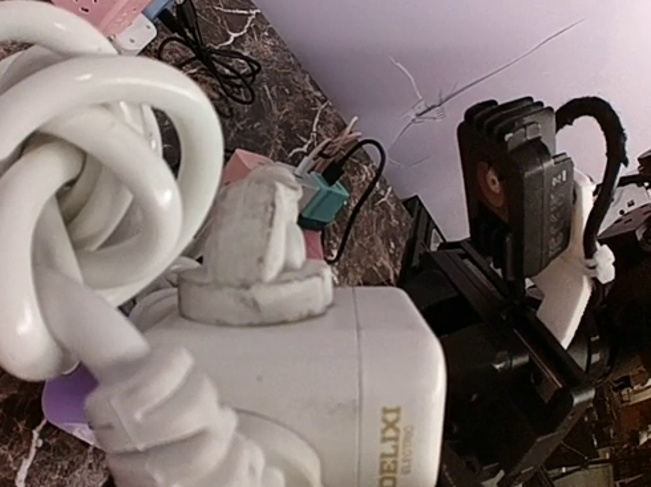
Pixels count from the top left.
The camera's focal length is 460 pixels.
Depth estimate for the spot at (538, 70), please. around 62.7 centimeters
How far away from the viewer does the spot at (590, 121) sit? around 64.9 centimeters
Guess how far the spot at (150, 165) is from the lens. around 7.6 centimeters
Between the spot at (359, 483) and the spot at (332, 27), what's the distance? around 70.6 centimeters
